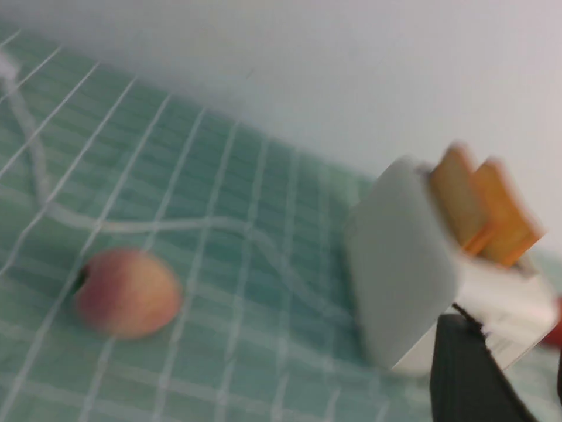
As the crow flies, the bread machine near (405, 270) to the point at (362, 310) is 0.07 m.
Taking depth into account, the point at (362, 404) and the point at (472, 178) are 0.23 m apart.
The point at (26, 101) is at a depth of 0.54 m.
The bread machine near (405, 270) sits 0.48 m from the camera.
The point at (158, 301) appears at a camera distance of 0.41 m.
